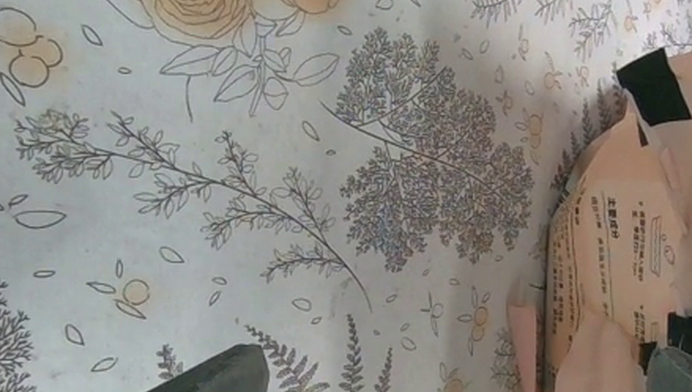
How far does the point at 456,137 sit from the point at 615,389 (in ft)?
0.421

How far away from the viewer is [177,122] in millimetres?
206

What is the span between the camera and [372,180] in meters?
0.256

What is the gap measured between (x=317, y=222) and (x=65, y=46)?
9.2cm

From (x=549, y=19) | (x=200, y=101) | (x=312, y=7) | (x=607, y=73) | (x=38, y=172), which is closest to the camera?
(x=38, y=172)

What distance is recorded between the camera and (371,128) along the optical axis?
0.833ft

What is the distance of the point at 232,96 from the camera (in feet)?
0.710

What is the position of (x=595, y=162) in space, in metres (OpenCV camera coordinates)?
(0.112, -0.016, 0.296)

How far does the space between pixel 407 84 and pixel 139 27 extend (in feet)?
0.336

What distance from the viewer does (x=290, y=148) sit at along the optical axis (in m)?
0.232

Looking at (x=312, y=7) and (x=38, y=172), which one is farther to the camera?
(x=312, y=7)

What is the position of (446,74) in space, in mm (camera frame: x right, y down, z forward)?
(42, -49, 278)

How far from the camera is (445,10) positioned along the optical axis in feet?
0.900

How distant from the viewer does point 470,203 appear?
295mm

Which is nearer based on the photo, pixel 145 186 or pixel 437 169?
pixel 145 186

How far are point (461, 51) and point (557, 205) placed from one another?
10.7 centimetres

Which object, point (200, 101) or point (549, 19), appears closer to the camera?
point (200, 101)

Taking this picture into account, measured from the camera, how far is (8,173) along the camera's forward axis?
0.587 ft

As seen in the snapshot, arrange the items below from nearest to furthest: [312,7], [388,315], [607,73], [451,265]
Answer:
[312,7]
[388,315]
[451,265]
[607,73]

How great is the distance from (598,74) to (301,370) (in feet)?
0.760

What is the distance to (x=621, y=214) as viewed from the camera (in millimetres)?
271

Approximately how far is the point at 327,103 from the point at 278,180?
3.3cm

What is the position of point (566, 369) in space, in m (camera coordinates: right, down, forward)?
(0.101, 0.080, 0.295)
